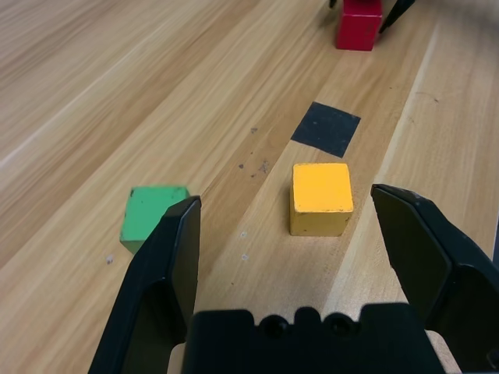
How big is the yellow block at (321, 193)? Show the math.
Physical span ≈ 5.3 cm
Opposite edges: (321, 164), (321, 235)
Span in pixels = 235 - 164 = 71 px
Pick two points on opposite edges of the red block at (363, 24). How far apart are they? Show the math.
Physical span ≈ 4.2 cm
Opposite edges: (339, 22), (379, 26)
Span in pixels = √((379 - 339)² + (26 - 22)²) = 40 px
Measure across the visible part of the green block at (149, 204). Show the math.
Physical span ≈ 4.5 cm
Opposite edges: (120, 235), (166, 186)
Span in pixels = √((166 - 120)² + (235 - 186)²) = 67 px
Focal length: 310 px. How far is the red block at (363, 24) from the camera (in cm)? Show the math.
Depth = focal length × physical span / span in pixels = 310 × 4.2 / 40 = 32.5 cm
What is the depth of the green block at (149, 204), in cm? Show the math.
Depth = focal length × physical span / span in pixels = 310 × 4.5 / 67 = 20.8 cm
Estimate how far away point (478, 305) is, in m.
0.07
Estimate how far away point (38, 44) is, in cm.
37.6
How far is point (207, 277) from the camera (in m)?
0.22
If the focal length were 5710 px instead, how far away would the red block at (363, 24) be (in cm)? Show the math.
Depth = focal length × physical span / span in pixels = 5710 × 4.2 / 40 = 599.5 cm
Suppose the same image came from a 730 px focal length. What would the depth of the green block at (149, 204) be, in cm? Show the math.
Depth = focal length × physical span / span in pixels = 730 × 4.5 / 67 = 49.0 cm
